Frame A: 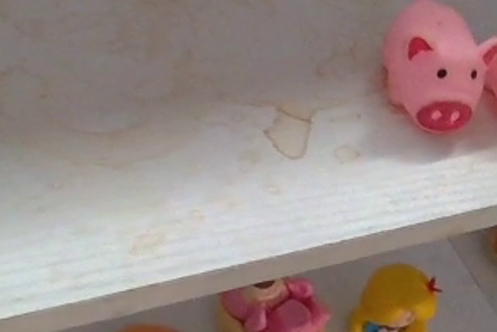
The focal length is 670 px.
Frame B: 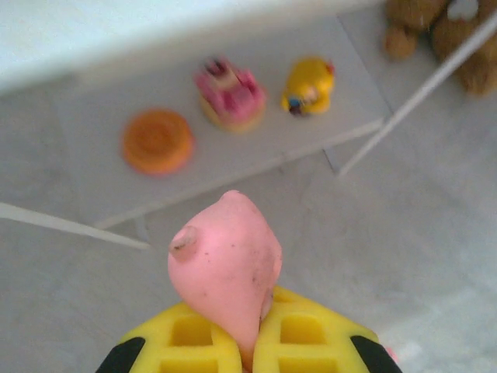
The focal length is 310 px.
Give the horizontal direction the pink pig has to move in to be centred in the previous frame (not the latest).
left
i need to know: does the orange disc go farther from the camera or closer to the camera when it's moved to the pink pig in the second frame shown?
closer
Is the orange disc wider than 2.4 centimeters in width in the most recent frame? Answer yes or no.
yes
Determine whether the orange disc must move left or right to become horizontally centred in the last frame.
right
